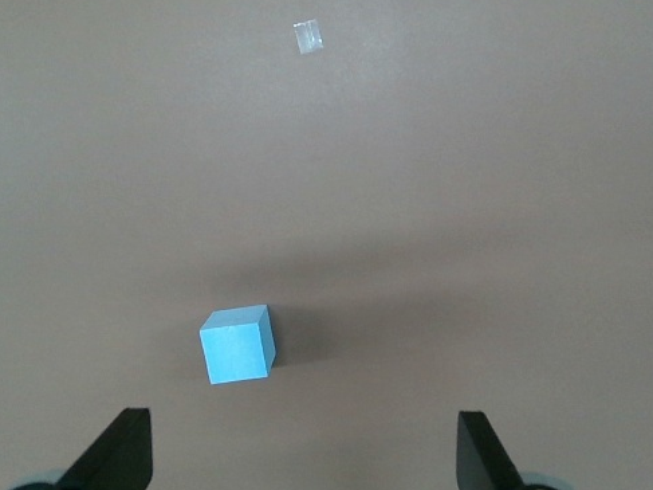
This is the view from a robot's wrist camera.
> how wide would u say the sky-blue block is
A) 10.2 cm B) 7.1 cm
B) 7.1 cm
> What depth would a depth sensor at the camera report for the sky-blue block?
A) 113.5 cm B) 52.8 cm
B) 52.8 cm
